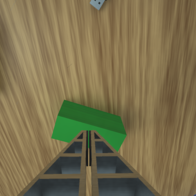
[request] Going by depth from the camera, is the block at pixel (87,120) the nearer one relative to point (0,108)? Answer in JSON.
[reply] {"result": true}
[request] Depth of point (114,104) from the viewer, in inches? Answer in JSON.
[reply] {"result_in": 8.2}
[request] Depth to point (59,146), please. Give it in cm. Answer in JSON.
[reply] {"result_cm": 23.7}
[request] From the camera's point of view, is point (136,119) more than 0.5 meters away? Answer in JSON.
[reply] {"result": false}
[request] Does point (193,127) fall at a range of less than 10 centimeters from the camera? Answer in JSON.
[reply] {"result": false}
